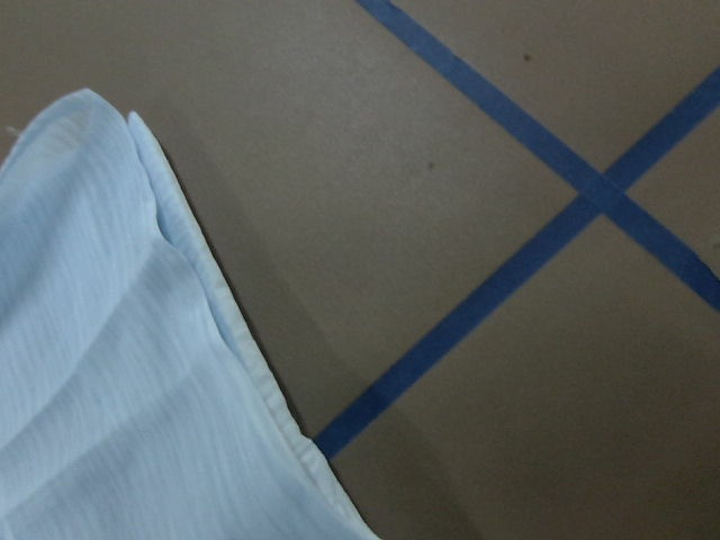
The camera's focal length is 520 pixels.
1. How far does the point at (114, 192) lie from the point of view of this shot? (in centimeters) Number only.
23.3
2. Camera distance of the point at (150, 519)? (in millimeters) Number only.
199
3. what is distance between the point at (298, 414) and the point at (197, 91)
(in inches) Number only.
6.0
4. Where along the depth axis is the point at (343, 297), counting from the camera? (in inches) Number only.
7.9
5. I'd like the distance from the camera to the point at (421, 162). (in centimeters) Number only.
20.4
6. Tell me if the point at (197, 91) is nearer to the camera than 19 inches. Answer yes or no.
Yes
